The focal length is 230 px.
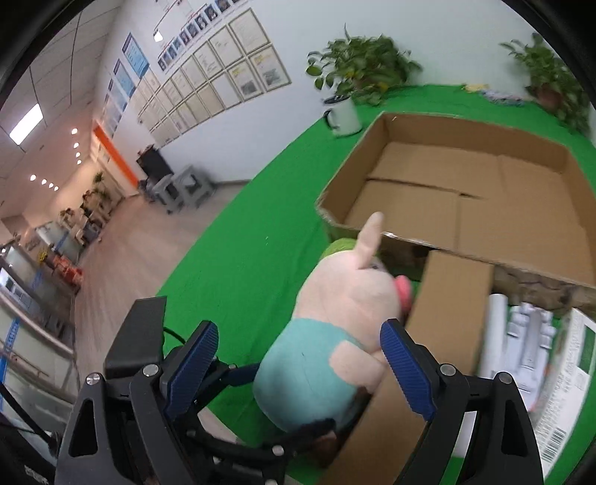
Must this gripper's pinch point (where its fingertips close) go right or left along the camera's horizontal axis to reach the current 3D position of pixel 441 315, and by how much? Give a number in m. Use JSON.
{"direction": "right", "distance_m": 0.121}

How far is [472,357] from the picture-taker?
129 mm

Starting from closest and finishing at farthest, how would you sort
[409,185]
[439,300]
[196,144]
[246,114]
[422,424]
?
[422,424], [439,300], [409,185], [246,114], [196,144]

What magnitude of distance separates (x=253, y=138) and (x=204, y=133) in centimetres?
81.6

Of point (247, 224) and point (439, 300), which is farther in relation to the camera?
point (247, 224)

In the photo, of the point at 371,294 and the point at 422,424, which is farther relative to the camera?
the point at 371,294

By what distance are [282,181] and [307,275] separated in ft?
1.118

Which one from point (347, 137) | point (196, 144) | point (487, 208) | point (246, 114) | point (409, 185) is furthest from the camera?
point (196, 144)

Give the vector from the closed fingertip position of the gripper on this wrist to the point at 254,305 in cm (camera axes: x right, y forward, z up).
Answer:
(-7.3, 24.4, -3.9)

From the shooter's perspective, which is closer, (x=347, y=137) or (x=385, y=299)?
(x=385, y=299)

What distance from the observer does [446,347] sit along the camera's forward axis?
0.481 ft

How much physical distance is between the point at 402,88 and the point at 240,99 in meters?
1.539

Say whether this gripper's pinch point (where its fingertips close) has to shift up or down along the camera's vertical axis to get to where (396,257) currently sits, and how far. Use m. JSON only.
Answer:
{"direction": "up", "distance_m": 0.040}

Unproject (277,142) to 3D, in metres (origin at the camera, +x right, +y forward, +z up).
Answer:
(-0.198, 1.986, 1.118)

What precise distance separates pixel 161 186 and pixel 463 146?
161.06 inches

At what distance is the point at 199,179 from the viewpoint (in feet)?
9.927

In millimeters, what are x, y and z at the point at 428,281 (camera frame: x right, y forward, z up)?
(120, 189, -20)

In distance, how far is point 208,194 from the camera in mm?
3174

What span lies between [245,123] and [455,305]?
2391 mm

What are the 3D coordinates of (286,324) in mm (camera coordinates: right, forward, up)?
(-17, 327, -93)

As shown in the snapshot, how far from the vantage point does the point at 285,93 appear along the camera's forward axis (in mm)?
1505

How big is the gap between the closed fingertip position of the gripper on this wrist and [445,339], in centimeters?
12.3

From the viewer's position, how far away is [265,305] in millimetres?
365

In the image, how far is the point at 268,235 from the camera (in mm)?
475

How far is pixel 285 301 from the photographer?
35.3 cm

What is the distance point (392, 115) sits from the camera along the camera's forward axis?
0.457 m

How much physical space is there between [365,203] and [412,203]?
0.089 meters
